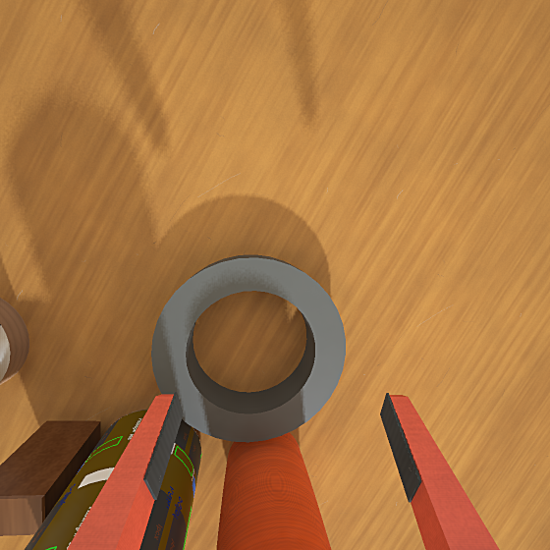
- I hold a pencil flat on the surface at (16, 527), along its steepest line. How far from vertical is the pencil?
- 90°
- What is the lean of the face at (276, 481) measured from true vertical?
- 2°
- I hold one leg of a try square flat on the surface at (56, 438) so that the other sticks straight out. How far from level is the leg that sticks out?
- 0°
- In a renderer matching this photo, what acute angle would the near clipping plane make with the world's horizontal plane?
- 10°
